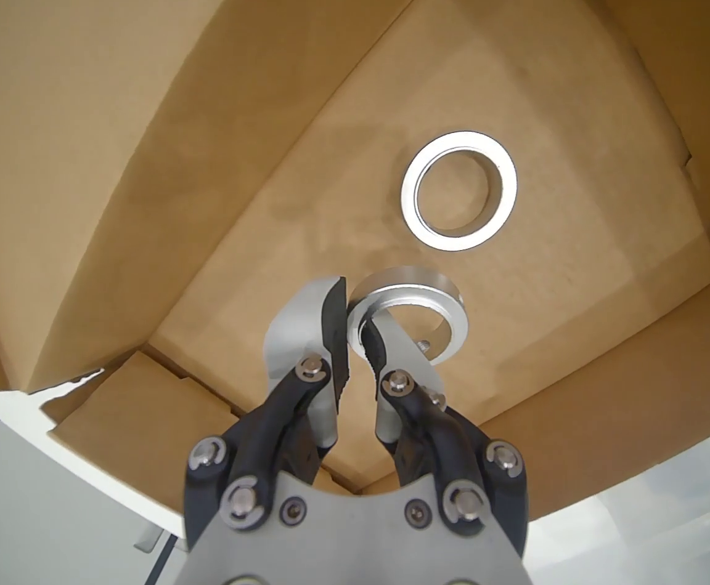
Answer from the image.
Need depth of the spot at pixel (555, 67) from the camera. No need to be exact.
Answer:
12 cm
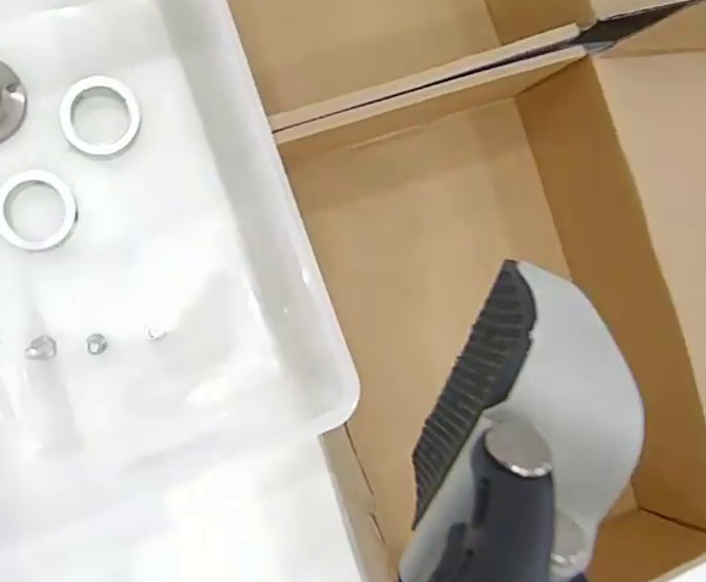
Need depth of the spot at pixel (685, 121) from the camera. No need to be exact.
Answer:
46 cm
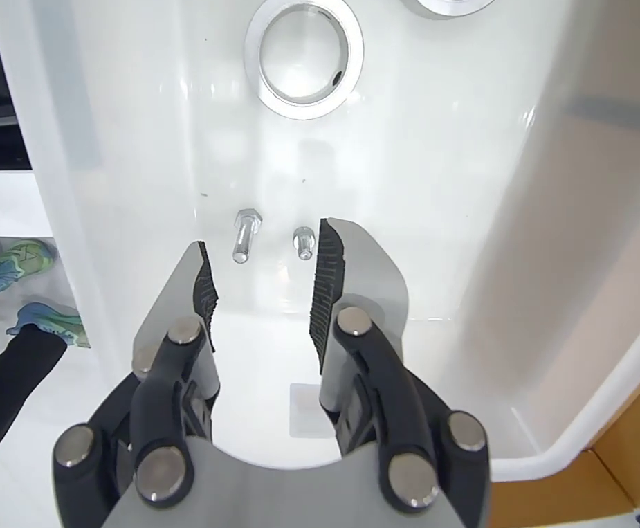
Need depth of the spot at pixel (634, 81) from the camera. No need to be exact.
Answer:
12 cm
